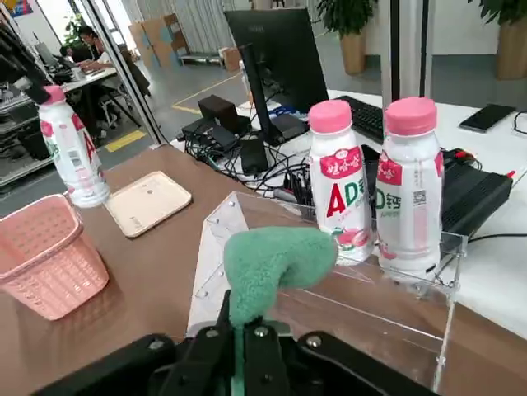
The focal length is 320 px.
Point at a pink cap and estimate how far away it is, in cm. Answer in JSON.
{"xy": [330, 115], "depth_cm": 29.3}
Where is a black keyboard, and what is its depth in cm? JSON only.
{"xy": [366, 115], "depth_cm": 112.5}
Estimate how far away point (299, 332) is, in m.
0.547
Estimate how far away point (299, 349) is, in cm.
10.1
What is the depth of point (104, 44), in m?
1.145
